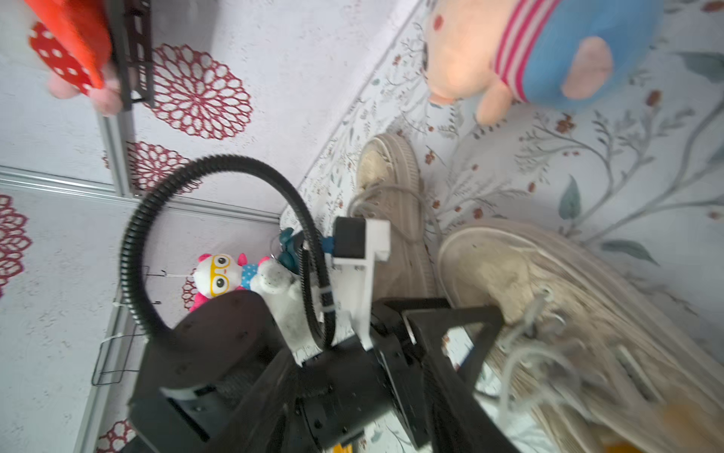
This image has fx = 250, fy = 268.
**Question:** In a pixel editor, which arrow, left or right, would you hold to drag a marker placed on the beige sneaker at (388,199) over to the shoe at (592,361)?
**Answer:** Right

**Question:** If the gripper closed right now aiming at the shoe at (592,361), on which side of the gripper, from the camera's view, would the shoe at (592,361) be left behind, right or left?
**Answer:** Right

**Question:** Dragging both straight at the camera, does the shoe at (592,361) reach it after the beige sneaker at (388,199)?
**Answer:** No

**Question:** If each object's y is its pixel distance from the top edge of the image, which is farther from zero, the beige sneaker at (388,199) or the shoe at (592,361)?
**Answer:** The shoe

